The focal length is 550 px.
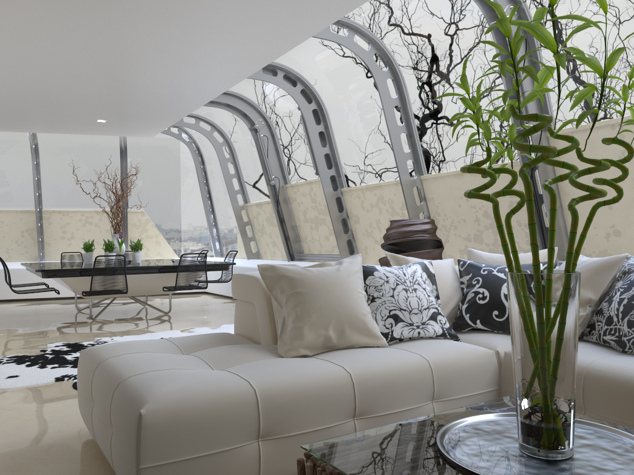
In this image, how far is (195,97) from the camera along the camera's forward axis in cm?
701

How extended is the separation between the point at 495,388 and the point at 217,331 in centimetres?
407

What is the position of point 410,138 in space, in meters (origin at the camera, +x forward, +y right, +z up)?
(5.96, 1.02, 1.08)

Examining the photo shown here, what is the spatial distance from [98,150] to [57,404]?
7.87 metres

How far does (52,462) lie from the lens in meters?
2.62

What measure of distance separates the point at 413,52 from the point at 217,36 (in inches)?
77.1

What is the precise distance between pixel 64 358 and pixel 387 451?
4.23m

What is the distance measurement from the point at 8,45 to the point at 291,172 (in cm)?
417

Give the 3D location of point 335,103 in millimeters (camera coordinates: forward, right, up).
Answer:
(6922, 238, 1690)

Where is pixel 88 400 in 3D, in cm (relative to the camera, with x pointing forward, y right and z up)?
(273, -113, -81)

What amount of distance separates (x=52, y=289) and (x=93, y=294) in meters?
1.03

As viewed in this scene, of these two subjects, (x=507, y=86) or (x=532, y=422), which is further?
(x=507, y=86)

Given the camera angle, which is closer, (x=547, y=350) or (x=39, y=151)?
(x=547, y=350)

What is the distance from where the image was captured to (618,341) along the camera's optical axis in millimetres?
2674

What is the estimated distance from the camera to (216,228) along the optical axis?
11.6 meters

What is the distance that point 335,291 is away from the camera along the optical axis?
2.84 m

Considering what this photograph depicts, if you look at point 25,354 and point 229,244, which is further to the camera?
point 229,244

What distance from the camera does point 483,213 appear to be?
539cm

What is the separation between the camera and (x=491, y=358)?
2842mm

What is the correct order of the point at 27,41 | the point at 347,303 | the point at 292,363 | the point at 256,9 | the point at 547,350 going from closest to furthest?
the point at 547,350
the point at 292,363
the point at 347,303
the point at 256,9
the point at 27,41

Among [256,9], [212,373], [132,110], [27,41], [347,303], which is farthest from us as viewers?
[132,110]

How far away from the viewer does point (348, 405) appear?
235 centimetres

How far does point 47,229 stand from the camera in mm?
10581
